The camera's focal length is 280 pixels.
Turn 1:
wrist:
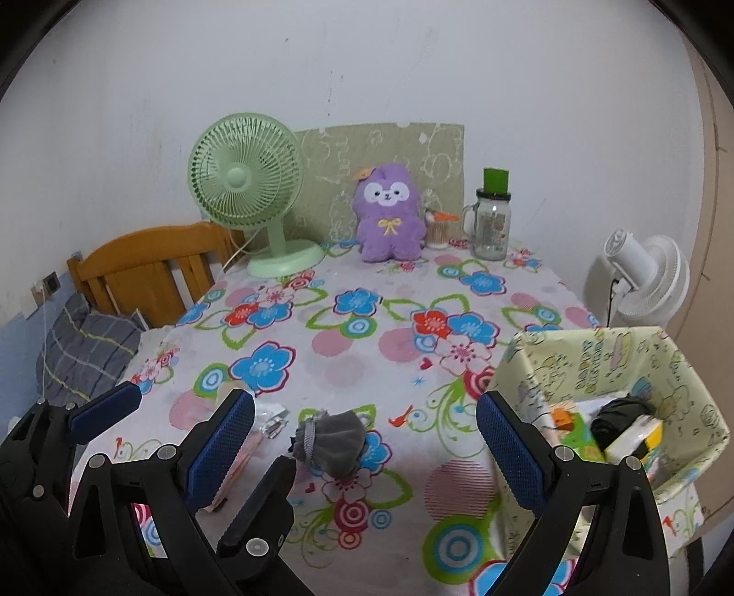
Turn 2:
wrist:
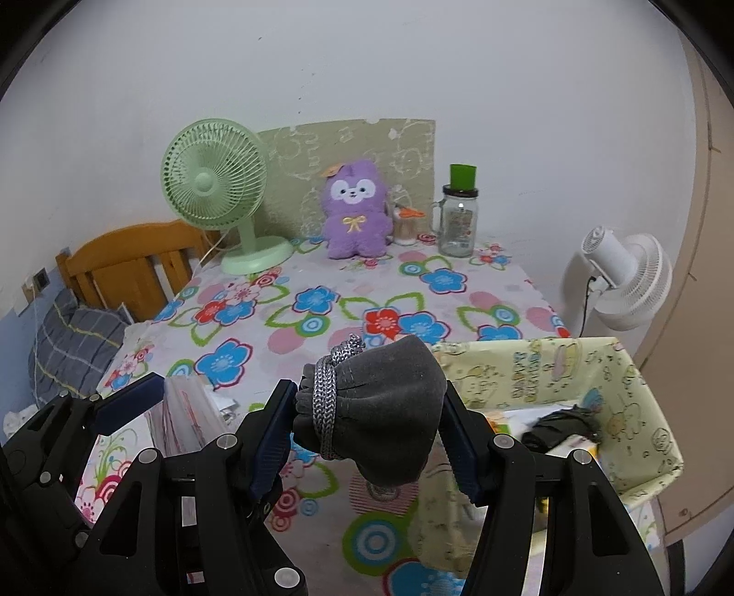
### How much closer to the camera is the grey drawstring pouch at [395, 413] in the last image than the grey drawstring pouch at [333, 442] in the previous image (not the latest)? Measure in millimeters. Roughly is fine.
111

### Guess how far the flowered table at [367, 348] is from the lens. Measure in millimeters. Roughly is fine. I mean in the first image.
341

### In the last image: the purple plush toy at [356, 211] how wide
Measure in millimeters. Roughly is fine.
128

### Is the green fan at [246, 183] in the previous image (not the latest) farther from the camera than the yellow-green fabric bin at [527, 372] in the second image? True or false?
True

